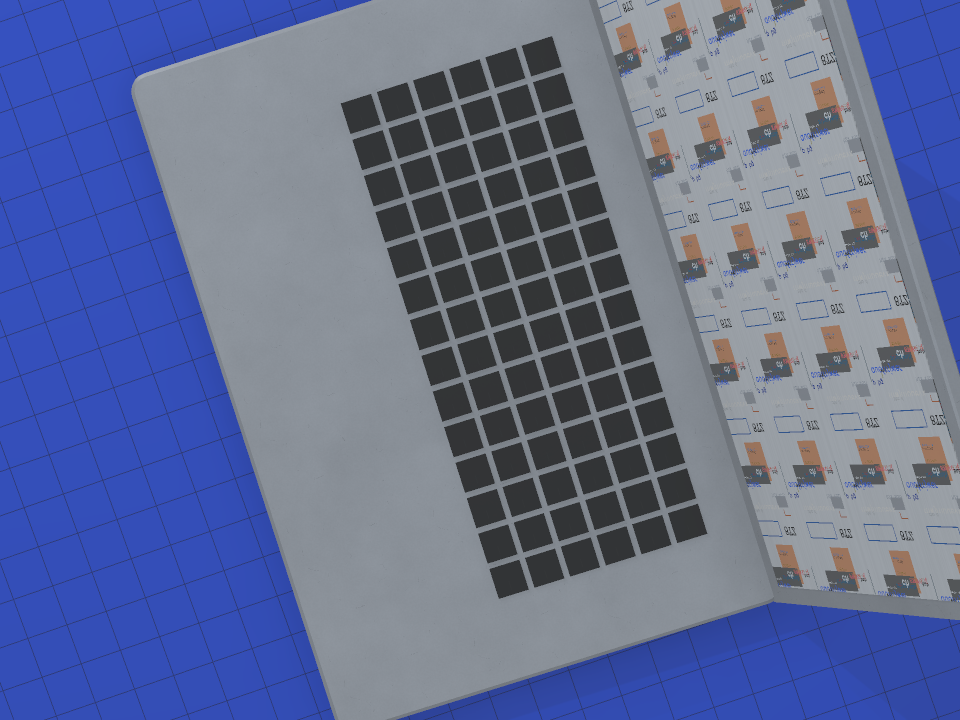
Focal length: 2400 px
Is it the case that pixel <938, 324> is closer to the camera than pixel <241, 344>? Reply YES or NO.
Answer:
YES
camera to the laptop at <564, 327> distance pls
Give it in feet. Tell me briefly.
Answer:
Close to 4.0 feet.
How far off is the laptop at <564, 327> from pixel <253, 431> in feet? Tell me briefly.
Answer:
Somewhere around 0.5 feet.
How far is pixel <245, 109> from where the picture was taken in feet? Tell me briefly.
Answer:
That's 3.9 feet.
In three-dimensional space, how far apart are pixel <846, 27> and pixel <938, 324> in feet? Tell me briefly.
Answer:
It comes to 0.4 feet.
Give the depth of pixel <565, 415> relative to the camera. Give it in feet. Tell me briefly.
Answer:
4.0 feet from the camera.
